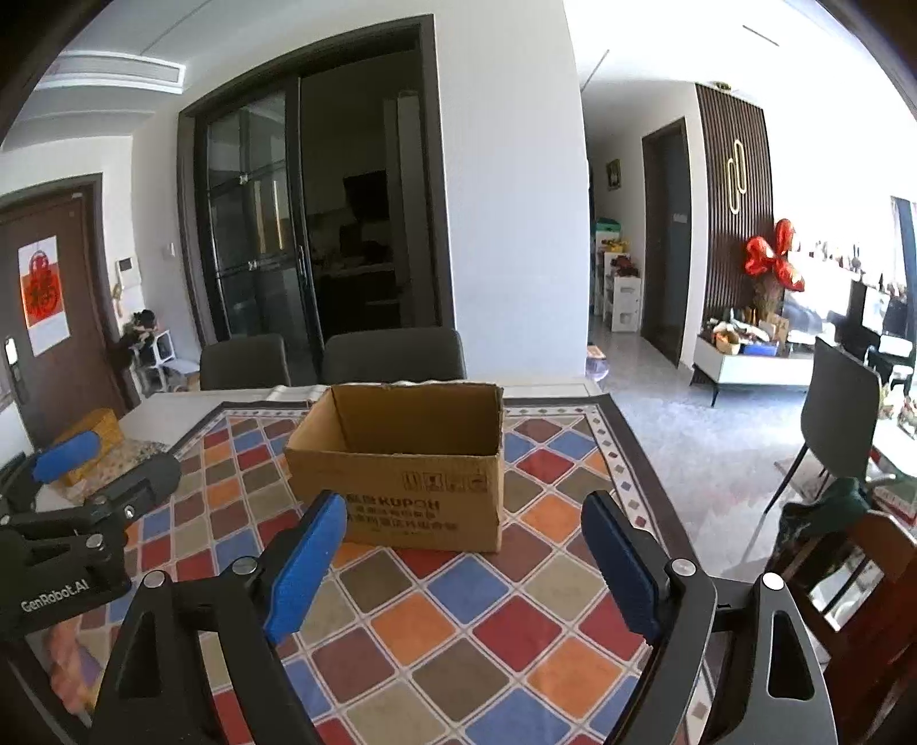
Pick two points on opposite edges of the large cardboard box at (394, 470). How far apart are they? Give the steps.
Actual size: about 20.2 cm
Edges: (394, 385), (394, 546)
Size in pixels = 546 - 385 = 161 px
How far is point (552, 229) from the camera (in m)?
1.319
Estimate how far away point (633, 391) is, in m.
2.289
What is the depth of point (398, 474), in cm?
33.0
